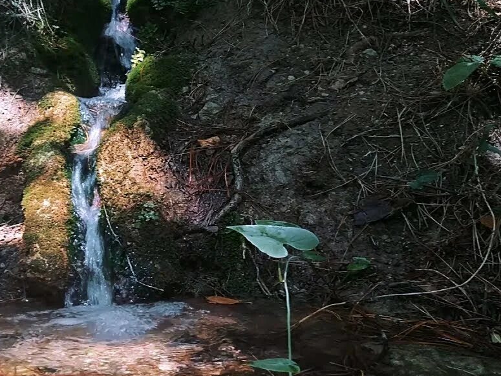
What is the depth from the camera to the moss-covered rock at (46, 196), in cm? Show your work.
Opposite edges: (54, 90), (44, 297)
Physical size across the view ~ 30.8 cm
Size in the image = sqrt((54 - 44)**2 + (297 - 90)**2) = 207 px
Focal length ~ 600 px
Depth = focal length * physical size / size in the image = 600 * 30.8 / 207 = 89.3 cm
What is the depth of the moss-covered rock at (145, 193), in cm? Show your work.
Opposite edges: (128, 116), (158, 291)
Physical size across the view ~ 25.8 cm
Size in the image = sqrt((158 - 128)**2 + (291 - 116)**2) = 178 px
Depth = focal length * physical size / size in the image = 600 * 25.8 / 178 = 87.0 cm
